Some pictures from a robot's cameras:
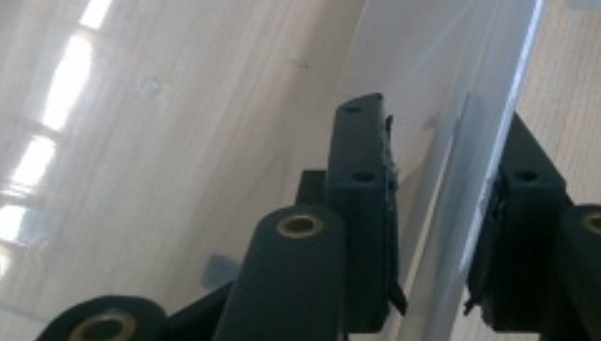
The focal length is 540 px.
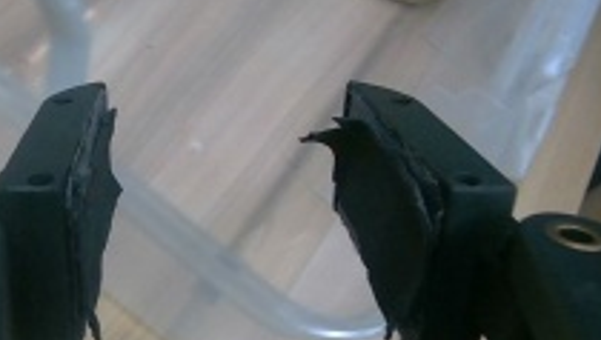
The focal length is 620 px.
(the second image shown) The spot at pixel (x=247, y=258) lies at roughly 10.0 inches from the camera.
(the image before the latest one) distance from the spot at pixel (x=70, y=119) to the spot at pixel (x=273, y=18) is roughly 2.6 inches
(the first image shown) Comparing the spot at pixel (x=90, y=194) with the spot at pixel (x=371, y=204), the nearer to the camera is the spot at pixel (x=371, y=204).
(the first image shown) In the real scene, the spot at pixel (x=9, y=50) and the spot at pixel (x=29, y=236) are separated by 2.1 inches, point to point.
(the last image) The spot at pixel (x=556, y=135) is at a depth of 14.1 inches.
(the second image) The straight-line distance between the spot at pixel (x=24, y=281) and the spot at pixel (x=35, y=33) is 8.3 inches.
